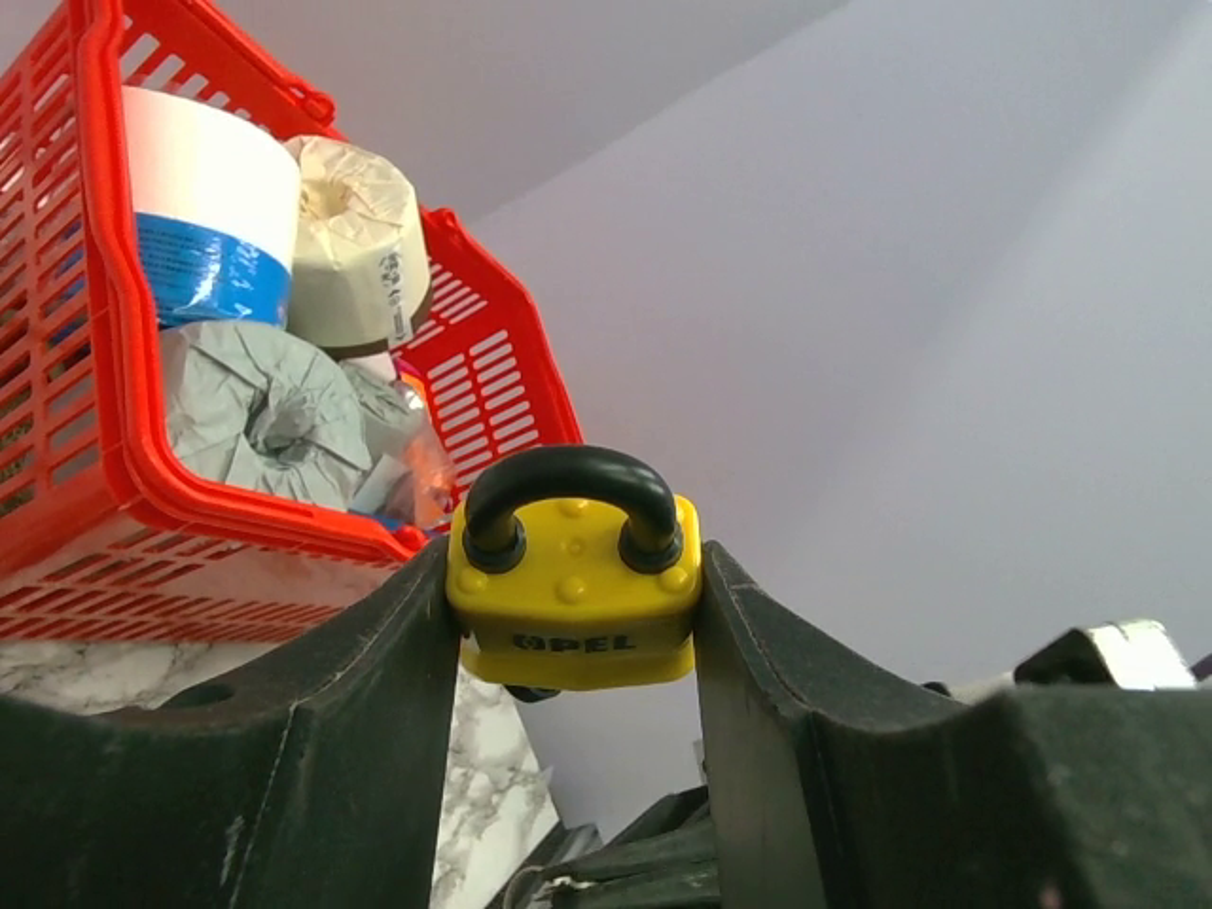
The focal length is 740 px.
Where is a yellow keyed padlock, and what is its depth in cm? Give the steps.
Pixel: (574, 563)
Opposite edges: (447, 568), (699, 568)
Span in pixels = 699 − 447 = 252 px
Physical span ≈ 4.3 cm
Depth = focal length × physical span / span in pixels = 740 × 4.3 / 252 = 12.6 cm
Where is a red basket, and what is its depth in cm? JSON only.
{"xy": [127, 548], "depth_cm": 30.5}
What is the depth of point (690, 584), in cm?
12.3
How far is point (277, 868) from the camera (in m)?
0.066
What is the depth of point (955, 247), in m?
0.773
